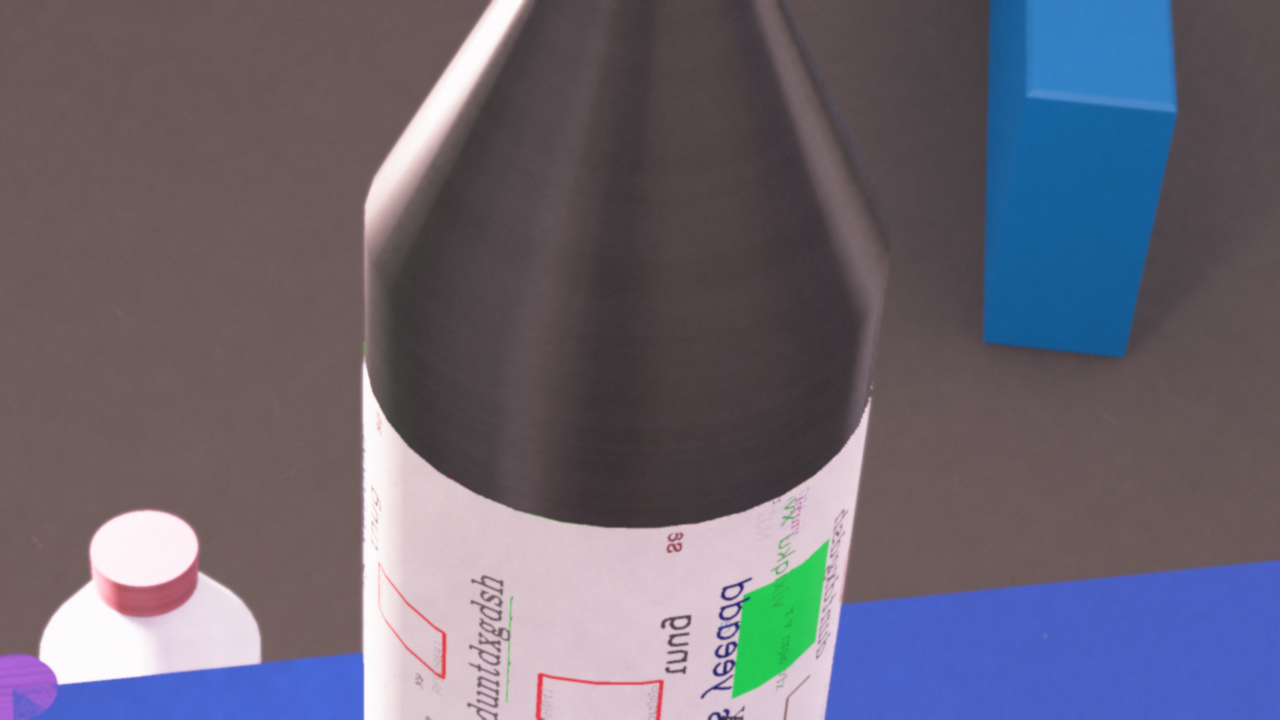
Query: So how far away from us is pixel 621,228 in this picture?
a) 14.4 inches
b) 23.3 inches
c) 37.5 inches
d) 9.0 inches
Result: a
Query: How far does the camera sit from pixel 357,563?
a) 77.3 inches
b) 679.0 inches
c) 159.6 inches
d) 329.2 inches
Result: a
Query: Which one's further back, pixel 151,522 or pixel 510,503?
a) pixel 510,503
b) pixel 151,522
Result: b
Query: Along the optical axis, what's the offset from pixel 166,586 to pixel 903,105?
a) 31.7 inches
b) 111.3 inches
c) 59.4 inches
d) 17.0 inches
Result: c
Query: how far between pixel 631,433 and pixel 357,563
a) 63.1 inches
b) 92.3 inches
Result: a
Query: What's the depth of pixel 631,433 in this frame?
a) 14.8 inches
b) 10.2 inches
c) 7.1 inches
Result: a
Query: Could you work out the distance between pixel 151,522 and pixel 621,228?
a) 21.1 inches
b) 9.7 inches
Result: a
